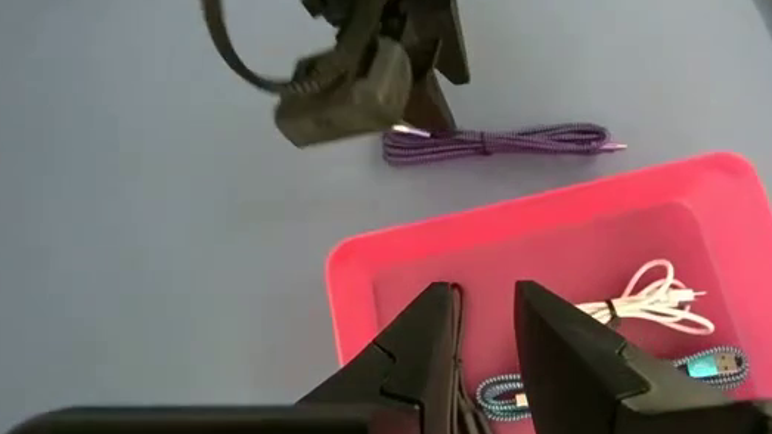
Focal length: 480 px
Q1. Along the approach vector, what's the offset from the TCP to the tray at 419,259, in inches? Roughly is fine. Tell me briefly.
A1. Roughly 8 inches ahead of the tips.

